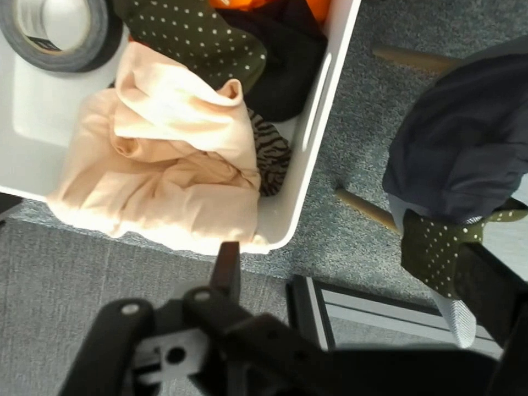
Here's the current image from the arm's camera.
With the camera held level facing north, which way from centre lies the clothing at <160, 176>, west or east?
Answer:
west
Is the right half of the image free of the part of the dotted cloth at <432, 240>?
Answer:
no
